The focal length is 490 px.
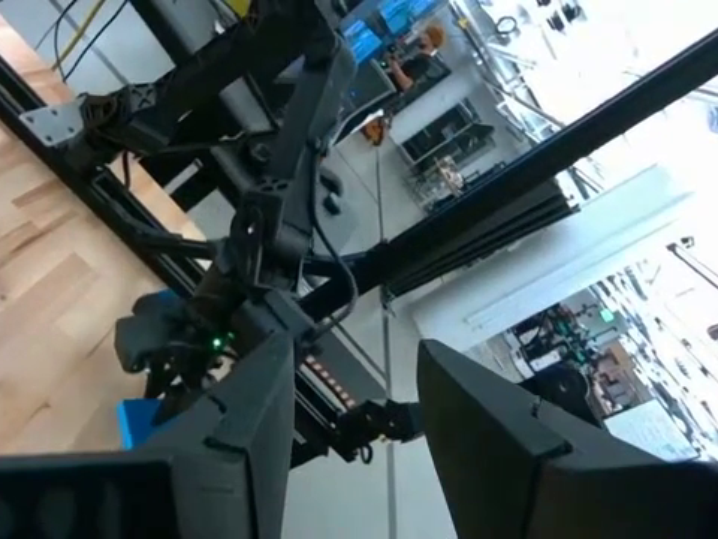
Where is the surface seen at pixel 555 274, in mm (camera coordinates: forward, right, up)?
(4088, 1593, -44)

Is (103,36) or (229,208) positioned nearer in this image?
(229,208)

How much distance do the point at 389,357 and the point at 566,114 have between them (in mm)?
2914

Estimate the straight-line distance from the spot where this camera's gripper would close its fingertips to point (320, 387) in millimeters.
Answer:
787

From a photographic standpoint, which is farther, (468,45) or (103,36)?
(468,45)

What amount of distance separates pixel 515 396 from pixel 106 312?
58.5 cm

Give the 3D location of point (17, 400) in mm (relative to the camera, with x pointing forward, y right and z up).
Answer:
(416, -315, -121)

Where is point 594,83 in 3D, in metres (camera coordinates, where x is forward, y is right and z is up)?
(4.591, 2.133, 1.696)

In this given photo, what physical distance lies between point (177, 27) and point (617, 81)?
453.8 cm

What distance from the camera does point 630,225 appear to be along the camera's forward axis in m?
3.882

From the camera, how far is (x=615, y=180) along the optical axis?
411.1 centimetres

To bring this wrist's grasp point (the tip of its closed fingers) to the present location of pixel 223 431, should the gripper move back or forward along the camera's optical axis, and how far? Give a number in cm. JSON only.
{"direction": "back", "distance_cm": 4.7}

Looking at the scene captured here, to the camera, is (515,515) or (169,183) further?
(169,183)

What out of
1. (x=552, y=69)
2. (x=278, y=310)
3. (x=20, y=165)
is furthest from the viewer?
(x=552, y=69)

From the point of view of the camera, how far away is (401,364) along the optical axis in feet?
12.717

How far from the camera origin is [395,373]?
3.691 meters

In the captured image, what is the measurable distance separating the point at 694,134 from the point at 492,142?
1.742 metres

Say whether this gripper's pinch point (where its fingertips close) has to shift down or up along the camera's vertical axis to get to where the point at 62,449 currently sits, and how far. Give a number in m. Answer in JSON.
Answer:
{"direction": "down", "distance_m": 0.149}

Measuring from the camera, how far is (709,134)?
384.8 centimetres

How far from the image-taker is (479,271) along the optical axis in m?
4.504

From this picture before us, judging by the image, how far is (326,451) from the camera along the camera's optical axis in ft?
2.697

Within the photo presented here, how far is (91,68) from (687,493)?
2.982 m

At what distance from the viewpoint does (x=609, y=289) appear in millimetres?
4870

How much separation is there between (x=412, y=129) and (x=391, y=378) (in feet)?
9.678

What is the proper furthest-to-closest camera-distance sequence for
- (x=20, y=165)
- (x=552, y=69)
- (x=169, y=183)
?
(x=552, y=69), (x=169, y=183), (x=20, y=165)

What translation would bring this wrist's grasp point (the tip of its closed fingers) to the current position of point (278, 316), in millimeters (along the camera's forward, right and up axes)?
(327, -74, -23)

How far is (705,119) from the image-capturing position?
3.860 meters
